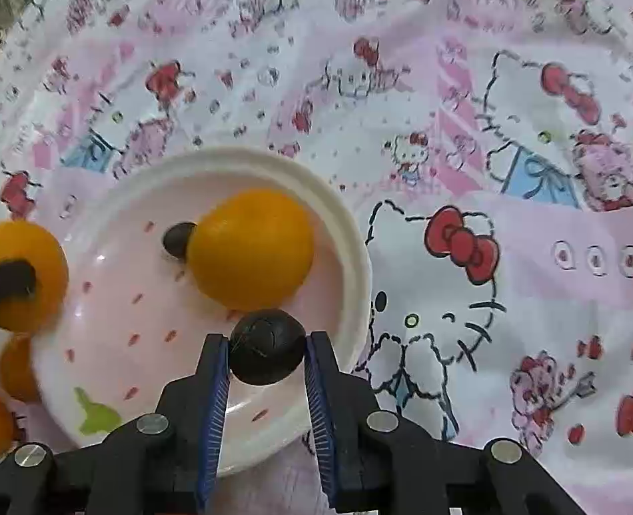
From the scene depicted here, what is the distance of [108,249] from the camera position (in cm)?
24.3

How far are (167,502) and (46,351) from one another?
0.609 feet

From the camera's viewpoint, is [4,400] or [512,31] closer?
[4,400]

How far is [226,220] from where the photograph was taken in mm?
193

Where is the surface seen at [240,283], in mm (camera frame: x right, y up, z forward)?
(-35, -12, 189)

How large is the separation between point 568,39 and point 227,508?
39.3 cm

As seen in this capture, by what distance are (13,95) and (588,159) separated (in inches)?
21.18

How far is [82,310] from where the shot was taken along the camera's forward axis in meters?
0.224

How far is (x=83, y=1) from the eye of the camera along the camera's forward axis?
0.354 m

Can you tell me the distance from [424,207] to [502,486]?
176 millimetres

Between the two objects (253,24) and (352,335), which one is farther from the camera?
(253,24)

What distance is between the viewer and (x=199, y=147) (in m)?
0.250

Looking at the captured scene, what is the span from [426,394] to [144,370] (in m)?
0.149

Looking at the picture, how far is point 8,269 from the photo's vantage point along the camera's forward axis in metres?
0.153

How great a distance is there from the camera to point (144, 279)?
0.238m

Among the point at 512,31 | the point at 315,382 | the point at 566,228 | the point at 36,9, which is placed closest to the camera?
the point at 315,382

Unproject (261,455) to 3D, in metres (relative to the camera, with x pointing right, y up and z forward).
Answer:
(-0.021, -0.083, 0.158)

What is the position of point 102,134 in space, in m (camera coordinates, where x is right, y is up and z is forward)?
(-0.170, 0.099, 0.287)

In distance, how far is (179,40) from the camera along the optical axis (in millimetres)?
342

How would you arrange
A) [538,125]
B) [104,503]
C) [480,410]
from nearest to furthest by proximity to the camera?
[104,503] → [480,410] → [538,125]

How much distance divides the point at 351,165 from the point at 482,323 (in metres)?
0.121

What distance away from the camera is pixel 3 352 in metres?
0.192

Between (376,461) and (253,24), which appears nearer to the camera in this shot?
(376,461)
